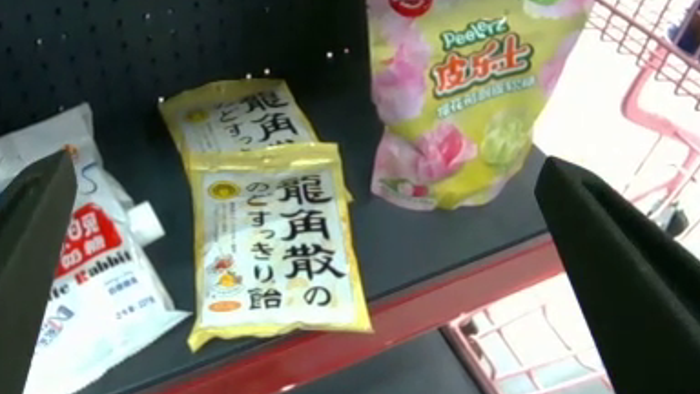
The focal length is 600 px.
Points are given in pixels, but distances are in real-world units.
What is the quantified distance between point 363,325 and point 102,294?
18.9 cm

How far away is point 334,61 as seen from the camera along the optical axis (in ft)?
2.163

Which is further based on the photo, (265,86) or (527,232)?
(265,86)

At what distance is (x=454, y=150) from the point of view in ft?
1.645

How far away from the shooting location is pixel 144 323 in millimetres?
412

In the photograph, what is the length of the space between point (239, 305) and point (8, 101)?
11.59 inches

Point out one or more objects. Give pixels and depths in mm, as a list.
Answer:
- white bag (75,267): 411 mm
- pink-green bag (449,48): 455 mm

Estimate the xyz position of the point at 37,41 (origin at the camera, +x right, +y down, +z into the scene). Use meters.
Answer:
(-0.269, -0.135, 0.482)

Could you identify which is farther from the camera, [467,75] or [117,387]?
[467,75]

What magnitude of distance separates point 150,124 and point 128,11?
0.369ft

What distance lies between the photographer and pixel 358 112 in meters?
0.615

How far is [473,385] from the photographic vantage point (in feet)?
2.816

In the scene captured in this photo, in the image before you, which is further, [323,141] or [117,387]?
[323,141]

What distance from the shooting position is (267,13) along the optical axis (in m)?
0.584

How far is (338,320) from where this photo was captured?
1.410 feet

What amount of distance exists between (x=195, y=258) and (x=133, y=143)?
16.3 centimetres

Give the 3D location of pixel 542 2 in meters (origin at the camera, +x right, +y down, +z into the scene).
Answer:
(0.139, -0.142, 0.464)

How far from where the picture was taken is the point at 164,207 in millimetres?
501
